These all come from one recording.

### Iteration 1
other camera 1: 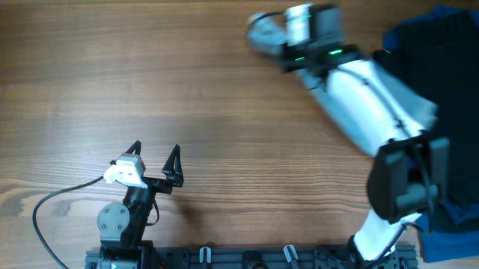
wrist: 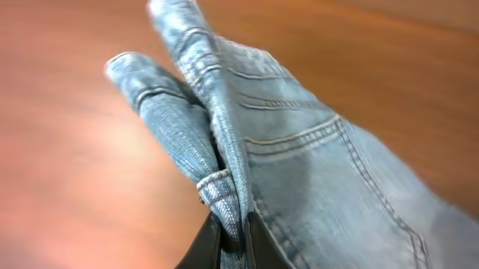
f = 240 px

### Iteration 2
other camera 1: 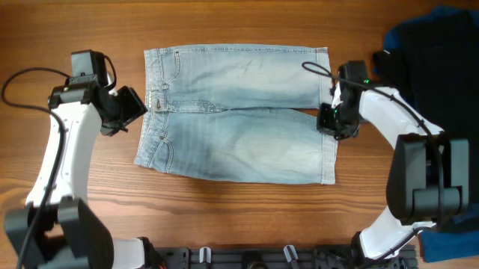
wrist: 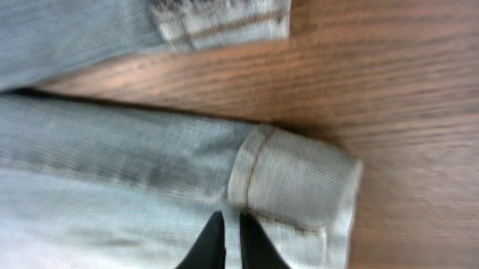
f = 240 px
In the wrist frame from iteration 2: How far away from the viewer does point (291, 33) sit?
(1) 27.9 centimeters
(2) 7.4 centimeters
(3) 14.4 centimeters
(2) 7.4 centimeters

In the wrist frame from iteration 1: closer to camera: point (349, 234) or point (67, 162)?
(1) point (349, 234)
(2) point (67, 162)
(1) point (349, 234)

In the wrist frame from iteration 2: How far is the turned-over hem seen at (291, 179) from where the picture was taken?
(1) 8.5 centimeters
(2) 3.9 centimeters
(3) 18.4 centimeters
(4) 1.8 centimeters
(1) 8.5 centimeters

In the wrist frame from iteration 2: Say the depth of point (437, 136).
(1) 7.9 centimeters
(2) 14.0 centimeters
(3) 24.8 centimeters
(1) 7.9 centimeters

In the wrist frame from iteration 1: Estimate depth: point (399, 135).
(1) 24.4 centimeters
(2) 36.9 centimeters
(1) 24.4 centimeters

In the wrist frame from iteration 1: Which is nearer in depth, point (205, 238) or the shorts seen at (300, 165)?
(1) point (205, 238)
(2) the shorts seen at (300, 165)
(1) point (205, 238)

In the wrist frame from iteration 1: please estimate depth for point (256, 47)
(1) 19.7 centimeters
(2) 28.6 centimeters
(2) 28.6 centimeters

